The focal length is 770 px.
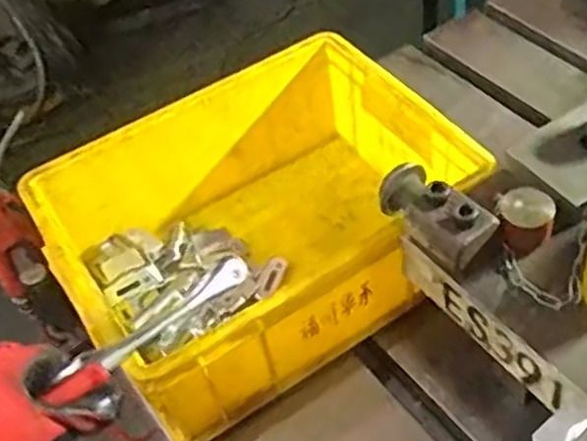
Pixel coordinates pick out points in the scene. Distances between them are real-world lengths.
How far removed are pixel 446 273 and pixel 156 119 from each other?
326 millimetres

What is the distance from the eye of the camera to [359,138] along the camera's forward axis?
2.674 ft

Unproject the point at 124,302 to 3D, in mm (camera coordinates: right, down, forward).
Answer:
(-156, 76, 726)

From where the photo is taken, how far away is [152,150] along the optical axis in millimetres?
746

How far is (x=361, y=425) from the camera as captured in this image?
622 mm

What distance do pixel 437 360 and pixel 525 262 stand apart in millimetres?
148

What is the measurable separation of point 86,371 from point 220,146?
1.136 feet

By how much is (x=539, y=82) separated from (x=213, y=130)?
0.403 metres

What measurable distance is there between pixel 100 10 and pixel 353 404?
2.389 m

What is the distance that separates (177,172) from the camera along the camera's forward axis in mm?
774

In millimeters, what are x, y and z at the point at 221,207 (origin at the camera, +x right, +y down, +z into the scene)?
(-75, -14, 822)

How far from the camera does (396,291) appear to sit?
2.230 feet

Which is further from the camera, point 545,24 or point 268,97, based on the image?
point 545,24

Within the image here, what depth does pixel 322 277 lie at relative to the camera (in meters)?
0.585

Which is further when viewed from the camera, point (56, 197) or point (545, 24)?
point (545, 24)

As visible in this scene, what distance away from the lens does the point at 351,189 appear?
0.825 m

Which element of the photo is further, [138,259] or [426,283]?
[138,259]

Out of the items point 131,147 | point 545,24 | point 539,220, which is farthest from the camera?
point 545,24

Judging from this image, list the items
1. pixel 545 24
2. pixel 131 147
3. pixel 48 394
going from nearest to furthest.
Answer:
pixel 48 394
pixel 131 147
pixel 545 24

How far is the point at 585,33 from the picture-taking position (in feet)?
3.051

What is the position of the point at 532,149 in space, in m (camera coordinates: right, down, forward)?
(0.190, -0.057, 0.598)

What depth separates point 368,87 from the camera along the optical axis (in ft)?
2.426

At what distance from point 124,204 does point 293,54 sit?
0.224 meters
